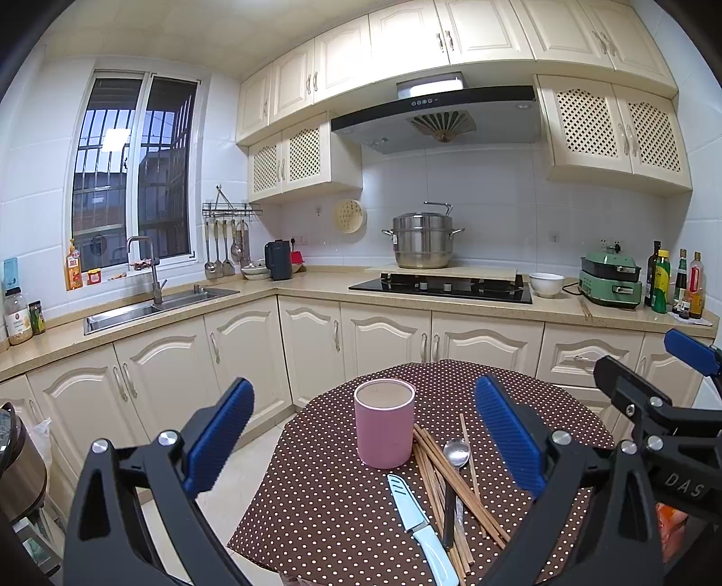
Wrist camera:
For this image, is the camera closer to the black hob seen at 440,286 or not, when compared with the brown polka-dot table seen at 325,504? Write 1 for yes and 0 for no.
0
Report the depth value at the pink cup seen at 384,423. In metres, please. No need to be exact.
0.32 m from the camera.
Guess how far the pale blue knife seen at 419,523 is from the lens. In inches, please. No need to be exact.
9 in.
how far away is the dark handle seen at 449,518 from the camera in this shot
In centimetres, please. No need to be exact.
The camera is 23 cm from the dark handle seen at 449,518.
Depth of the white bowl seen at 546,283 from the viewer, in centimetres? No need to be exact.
About 87 cm from the camera.
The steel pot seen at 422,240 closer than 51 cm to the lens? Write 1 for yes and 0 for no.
0
